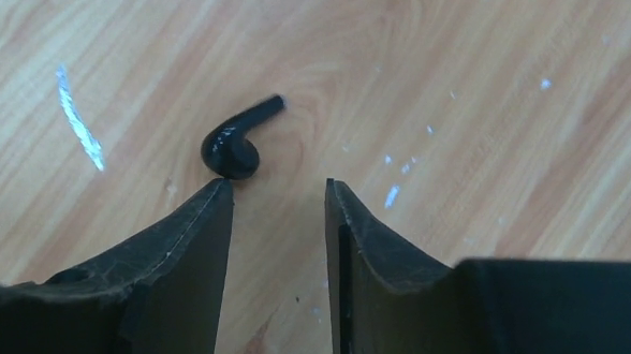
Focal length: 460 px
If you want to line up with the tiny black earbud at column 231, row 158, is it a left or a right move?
left
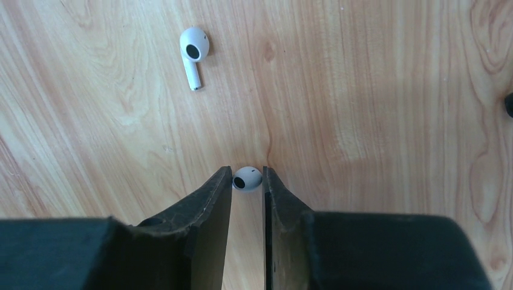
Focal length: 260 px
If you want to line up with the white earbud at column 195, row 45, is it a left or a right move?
left
